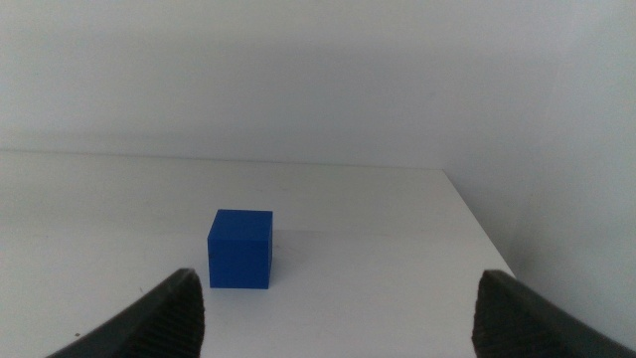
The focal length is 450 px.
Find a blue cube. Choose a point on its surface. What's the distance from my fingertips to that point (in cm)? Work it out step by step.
Where the fingertips would meet: pixel (339, 302), depth ~ 11.9 cm
Blue cube: pixel (240, 250), depth ~ 37.4 cm
Forward = object depth - fingertip depth = 37.4 - 11.9 = 25.5 cm
Right of the fingertips ~ -6.6 cm
Down from the fingertips ~ 2.5 cm
Total distance = sqrt(forward**2 + right**2 + down**2) = sqrt(25.5**2 + (-6.6)**2 + 2.5**2) = 26.5 cm
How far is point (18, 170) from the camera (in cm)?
59.9
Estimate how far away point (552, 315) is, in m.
0.090
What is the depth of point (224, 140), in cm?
65.0
